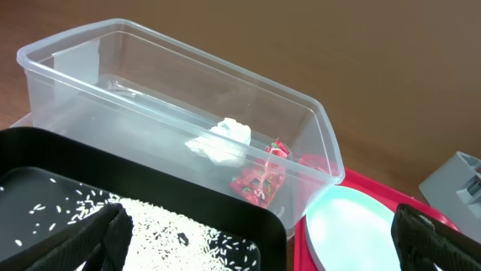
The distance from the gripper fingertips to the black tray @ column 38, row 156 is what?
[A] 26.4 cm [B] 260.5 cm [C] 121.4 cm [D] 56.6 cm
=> A
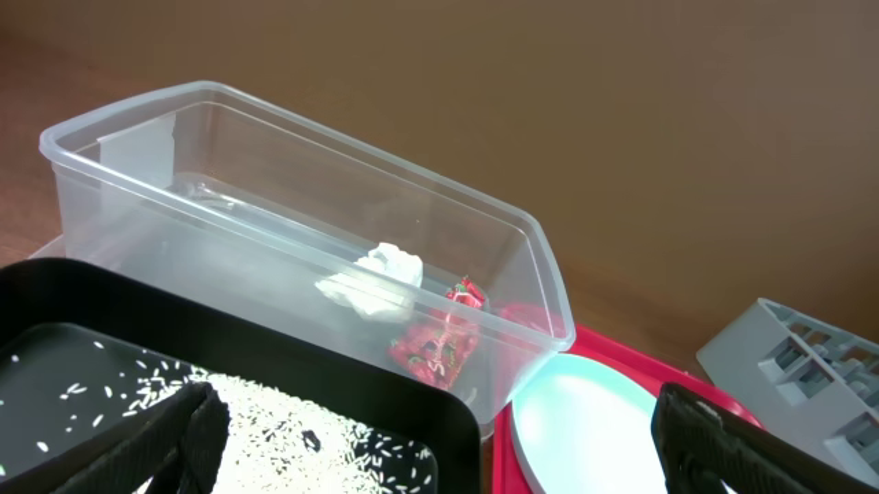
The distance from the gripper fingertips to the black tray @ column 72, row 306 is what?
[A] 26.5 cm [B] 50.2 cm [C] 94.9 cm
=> A
